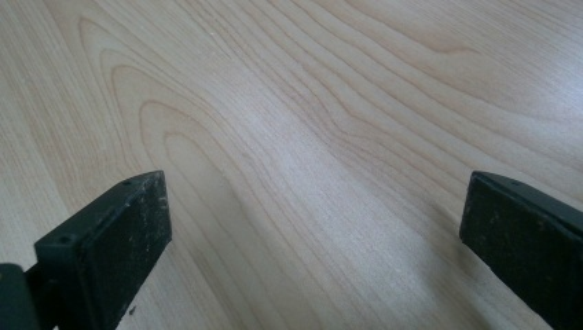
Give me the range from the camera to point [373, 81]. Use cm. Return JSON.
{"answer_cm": 13}
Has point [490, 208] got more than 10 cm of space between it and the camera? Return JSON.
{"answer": false}
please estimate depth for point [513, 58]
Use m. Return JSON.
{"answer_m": 0.13}
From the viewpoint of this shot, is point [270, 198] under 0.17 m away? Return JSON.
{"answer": true}
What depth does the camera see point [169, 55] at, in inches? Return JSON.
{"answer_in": 6}
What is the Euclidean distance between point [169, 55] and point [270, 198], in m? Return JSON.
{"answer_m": 0.09}
